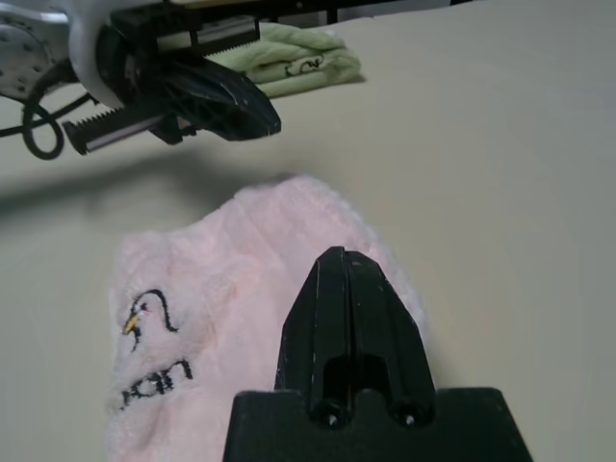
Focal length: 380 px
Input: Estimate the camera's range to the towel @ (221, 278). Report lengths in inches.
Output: about 6.2 inches
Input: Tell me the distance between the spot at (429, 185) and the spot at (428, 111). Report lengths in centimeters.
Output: about 13.7 centimeters
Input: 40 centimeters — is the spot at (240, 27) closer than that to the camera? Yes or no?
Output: yes
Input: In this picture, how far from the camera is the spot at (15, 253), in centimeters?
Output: about 23.5 centimeters
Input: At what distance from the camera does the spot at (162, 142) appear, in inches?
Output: about 13.4 inches
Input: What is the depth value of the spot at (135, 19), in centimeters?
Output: about 18.5 centimeters
